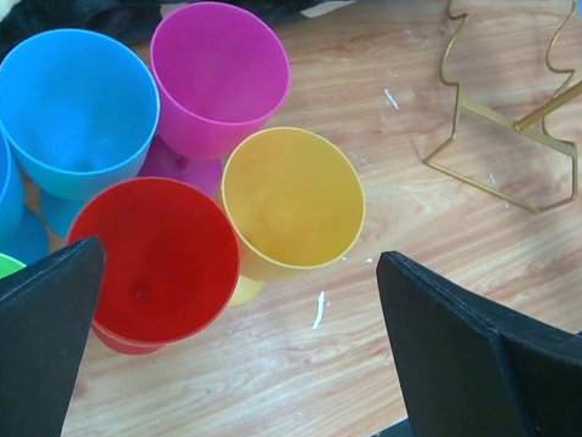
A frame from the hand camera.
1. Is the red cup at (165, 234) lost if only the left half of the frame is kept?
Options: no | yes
no
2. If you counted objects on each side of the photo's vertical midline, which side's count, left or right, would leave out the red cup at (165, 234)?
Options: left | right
right
